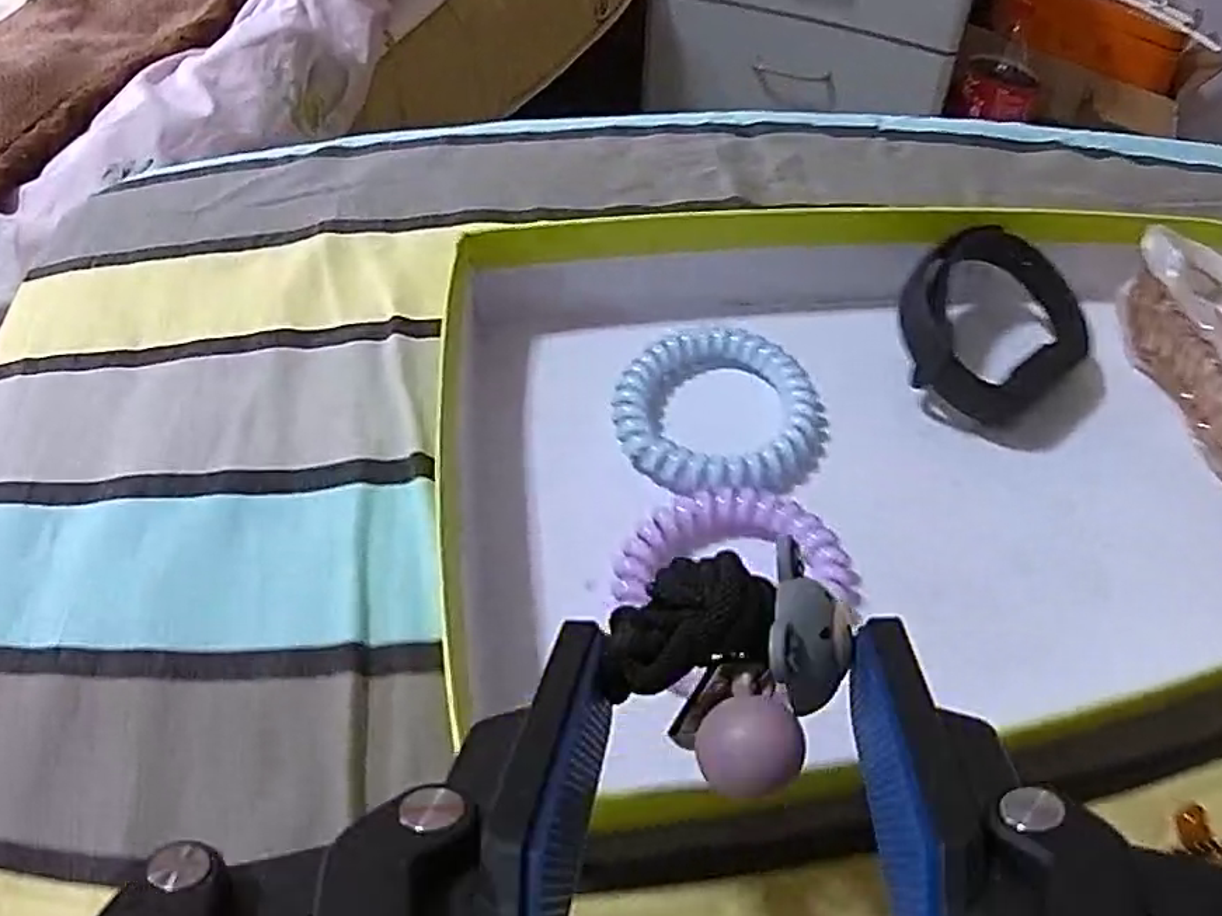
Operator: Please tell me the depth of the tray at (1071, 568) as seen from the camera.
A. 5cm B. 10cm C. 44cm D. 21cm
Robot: D
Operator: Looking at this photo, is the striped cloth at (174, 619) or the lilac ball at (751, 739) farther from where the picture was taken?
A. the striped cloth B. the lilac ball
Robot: A
